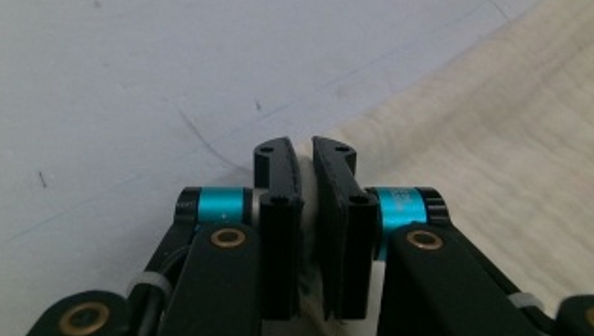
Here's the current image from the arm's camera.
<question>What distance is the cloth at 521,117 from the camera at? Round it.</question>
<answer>6 inches.</answer>
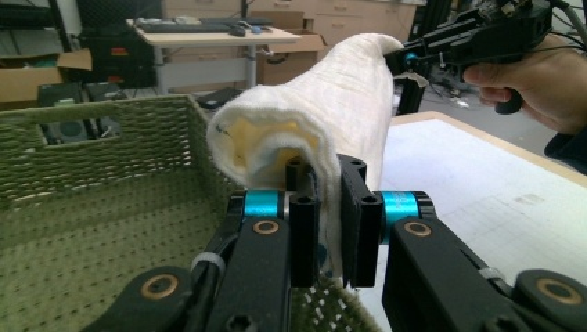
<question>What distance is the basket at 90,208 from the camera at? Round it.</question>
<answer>14 inches.</answer>
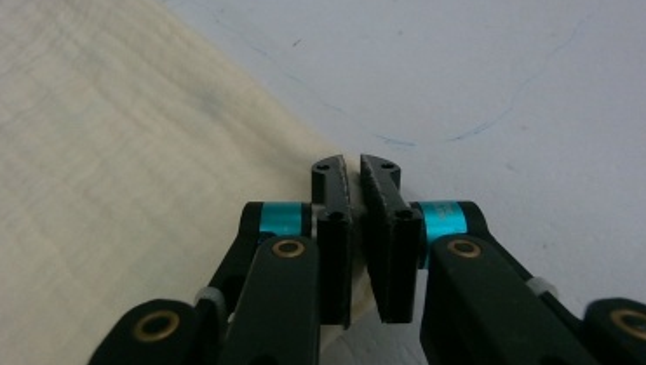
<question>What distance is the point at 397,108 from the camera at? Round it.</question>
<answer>5 inches.</answer>
